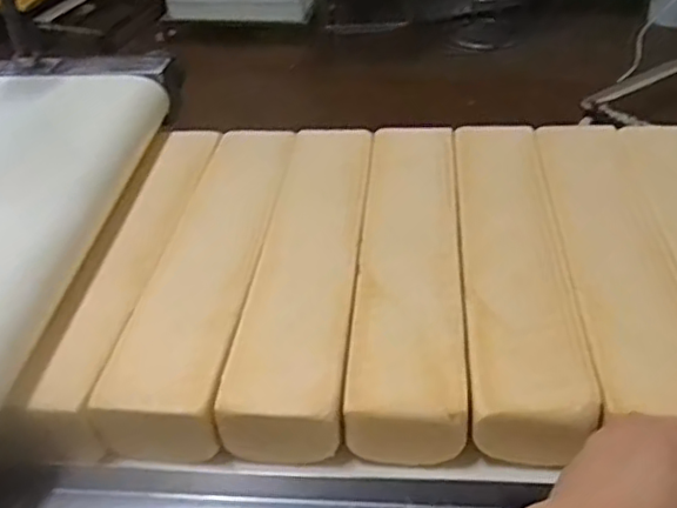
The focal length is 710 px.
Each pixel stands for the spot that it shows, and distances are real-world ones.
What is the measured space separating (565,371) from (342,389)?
0.138 meters

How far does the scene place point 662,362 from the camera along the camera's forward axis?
1.455ft

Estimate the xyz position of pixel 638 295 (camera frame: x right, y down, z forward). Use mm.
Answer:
(210, 29, 496)

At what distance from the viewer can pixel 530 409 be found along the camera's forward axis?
41.9 centimetres

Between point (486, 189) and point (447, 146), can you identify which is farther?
point (447, 146)

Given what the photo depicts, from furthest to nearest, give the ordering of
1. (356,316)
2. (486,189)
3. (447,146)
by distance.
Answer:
(447,146)
(486,189)
(356,316)

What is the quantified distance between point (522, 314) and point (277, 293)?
172 millimetres

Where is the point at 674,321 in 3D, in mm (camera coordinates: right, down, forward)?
(225, 45, 475)

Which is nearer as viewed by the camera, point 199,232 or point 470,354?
point 470,354

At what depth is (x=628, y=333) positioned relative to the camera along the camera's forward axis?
1.536 ft

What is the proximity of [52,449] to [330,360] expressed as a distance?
176 mm

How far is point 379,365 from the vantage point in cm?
45.0

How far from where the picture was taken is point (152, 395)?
1.462 feet

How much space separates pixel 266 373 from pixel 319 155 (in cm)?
27.0

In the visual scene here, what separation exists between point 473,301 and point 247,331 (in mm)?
158

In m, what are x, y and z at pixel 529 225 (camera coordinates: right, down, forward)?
(0.152, -0.023, 0.566)

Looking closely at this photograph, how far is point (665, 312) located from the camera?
482 millimetres

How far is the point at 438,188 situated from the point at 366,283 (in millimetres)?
140

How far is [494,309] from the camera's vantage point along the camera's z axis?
0.487 m

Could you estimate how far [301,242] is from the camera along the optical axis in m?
0.555

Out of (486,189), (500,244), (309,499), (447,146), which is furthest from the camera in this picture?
(447,146)

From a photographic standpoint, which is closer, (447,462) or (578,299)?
(447,462)

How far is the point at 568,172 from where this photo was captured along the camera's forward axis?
61.9 cm
